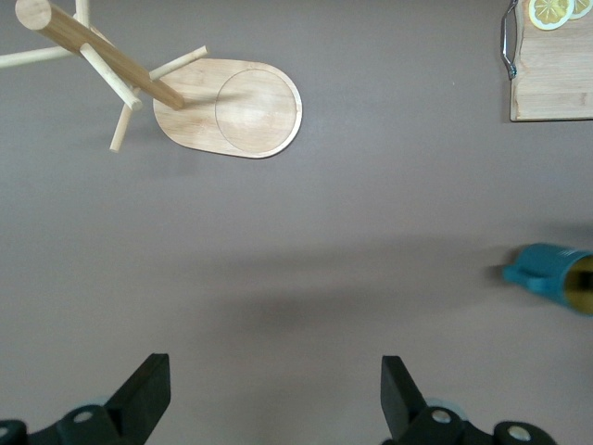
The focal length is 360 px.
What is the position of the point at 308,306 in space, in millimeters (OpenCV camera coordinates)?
(14, 128, 575)

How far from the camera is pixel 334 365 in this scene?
23.13 inches

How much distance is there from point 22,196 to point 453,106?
675 mm

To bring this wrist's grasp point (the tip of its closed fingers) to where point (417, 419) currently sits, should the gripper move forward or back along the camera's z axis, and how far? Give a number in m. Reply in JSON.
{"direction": "back", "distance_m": 0.059}

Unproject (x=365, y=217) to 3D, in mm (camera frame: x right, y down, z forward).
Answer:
(102, -14, 556)

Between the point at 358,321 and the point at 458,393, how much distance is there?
0.21 metres

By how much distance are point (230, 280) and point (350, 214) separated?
0.709 feet

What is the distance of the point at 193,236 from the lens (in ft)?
1.84

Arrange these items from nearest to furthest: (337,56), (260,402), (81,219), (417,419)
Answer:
(417,419) → (337,56) → (81,219) → (260,402)

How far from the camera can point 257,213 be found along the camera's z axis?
21.91 inches

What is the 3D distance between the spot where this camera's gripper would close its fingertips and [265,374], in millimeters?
465

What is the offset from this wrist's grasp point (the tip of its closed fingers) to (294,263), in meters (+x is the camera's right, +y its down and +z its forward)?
(0.002, -0.004, 0.402)

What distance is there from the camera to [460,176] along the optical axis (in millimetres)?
547

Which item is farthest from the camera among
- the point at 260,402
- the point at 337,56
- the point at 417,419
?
the point at 260,402

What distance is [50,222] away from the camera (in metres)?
0.56

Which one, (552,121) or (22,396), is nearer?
(552,121)

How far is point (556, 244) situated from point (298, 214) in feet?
1.34

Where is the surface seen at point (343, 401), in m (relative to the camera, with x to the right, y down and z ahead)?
(0.073, 0.292, 0.596)

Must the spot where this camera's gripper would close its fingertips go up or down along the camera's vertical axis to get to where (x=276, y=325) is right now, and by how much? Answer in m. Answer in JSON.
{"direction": "down", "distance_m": 0.098}

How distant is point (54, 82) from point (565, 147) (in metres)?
0.78

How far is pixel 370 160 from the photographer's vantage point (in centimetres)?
54.5

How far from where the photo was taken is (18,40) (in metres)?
0.53

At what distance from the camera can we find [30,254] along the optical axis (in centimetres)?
56.7

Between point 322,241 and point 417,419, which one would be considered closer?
point 417,419

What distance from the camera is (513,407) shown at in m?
0.60

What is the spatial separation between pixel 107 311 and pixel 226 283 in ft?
0.66

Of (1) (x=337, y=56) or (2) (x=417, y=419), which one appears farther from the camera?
(1) (x=337, y=56)
